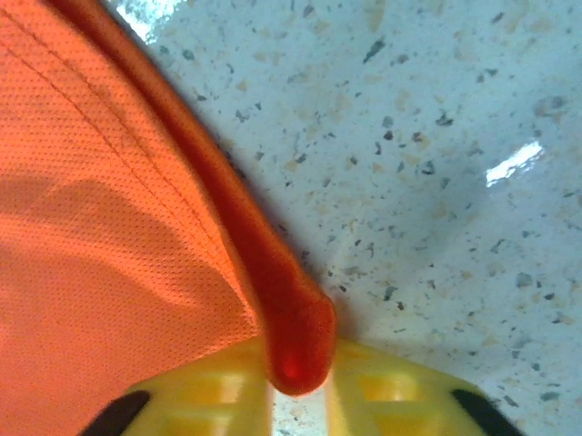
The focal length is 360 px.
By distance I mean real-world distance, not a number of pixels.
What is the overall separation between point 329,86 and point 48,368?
0.124 m

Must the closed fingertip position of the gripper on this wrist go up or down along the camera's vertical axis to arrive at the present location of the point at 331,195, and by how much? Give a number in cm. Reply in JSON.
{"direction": "up", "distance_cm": 4.0}

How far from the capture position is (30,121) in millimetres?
81

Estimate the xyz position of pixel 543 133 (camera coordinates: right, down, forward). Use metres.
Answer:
(0.044, -0.015, 0.061)

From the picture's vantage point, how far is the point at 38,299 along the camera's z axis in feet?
0.344

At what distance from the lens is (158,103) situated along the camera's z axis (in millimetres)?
73

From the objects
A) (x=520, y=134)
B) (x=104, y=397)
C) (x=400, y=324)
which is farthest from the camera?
(x=104, y=397)

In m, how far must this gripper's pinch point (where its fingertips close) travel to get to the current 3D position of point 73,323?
0.068

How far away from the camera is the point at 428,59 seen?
0.199 feet

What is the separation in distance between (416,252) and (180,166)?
0.174ft

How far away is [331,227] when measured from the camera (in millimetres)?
77

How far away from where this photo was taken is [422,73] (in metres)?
0.062

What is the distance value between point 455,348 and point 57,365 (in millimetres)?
120

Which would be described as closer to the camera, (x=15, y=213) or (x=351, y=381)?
(x=351, y=381)

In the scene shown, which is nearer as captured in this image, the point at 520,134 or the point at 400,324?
the point at 520,134

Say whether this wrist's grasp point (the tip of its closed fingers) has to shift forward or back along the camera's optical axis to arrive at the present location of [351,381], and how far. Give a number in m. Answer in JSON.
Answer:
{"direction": "back", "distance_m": 0.026}

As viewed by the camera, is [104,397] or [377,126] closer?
[377,126]

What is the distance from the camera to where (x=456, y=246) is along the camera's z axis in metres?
0.073

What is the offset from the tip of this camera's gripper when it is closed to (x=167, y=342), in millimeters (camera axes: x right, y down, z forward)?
(-35, -1, 4)

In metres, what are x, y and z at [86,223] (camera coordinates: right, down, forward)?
(-0.052, 0.001, 0.089)

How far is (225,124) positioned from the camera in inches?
2.88

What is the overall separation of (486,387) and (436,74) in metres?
0.073

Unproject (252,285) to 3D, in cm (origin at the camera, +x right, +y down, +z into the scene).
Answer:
(-0.9, 1.5, 8.1)

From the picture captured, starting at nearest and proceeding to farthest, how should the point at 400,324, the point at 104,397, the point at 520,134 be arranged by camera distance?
the point at 520,134, the point at 400,324, the point at 104,397

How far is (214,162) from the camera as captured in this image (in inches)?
2.94

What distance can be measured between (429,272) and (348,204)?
0.023 m

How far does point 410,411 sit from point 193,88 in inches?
2.82
